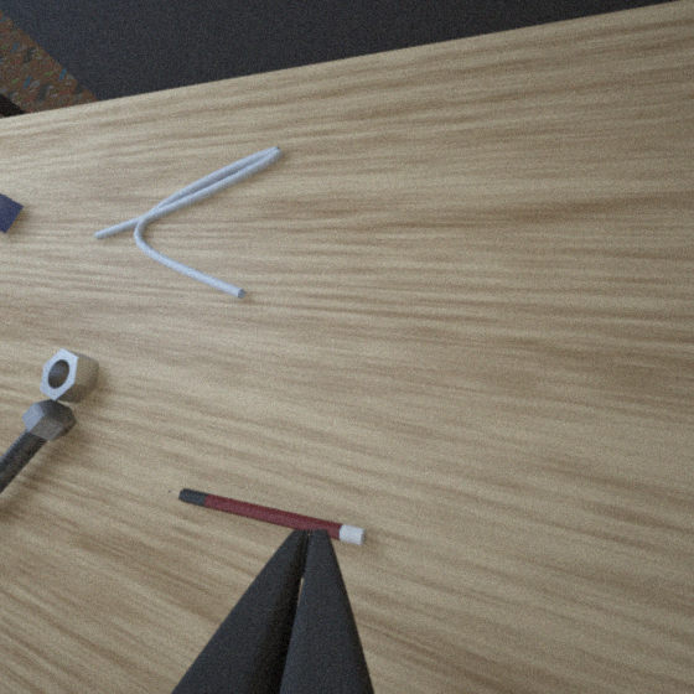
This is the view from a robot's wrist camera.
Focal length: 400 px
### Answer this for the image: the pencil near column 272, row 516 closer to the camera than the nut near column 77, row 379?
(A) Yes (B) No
A

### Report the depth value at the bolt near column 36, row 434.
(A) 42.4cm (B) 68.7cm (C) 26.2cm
C

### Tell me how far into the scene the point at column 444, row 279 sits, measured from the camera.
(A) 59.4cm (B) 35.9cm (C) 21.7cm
C

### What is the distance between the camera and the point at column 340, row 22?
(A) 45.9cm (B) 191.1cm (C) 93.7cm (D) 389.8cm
A

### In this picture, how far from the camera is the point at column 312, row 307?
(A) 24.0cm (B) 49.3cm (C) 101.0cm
A

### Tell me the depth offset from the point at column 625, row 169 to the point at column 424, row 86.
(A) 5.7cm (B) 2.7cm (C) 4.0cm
A

